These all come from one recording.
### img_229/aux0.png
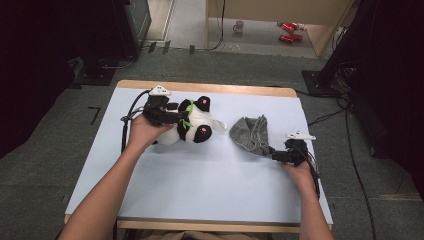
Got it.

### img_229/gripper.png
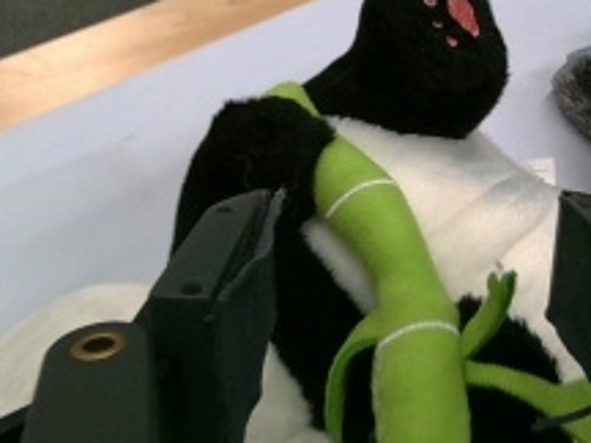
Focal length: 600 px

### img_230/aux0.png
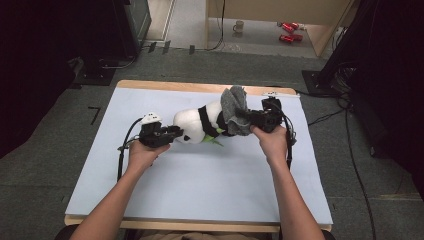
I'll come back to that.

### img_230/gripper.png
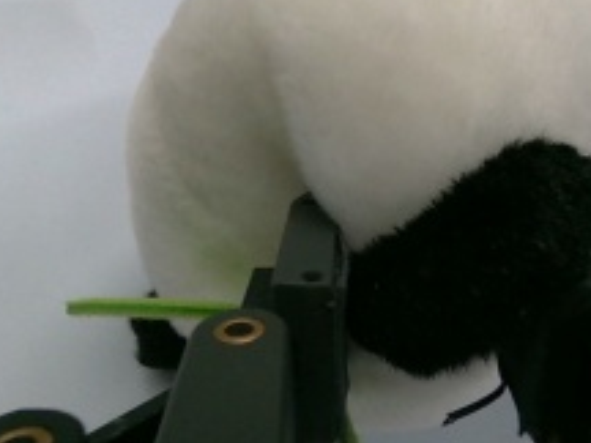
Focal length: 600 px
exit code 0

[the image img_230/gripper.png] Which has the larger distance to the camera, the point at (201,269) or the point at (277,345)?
point at (201,269)
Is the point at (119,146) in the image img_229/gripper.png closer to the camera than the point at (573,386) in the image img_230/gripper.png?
Nope.
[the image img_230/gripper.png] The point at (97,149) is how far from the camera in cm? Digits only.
21.2
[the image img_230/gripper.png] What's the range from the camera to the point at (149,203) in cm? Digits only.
12.3
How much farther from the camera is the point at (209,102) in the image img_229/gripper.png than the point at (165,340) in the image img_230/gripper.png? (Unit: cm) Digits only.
13.6
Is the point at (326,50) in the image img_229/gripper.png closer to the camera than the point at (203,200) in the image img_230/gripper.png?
Nope.
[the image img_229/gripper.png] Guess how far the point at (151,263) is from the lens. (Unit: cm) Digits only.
25.2
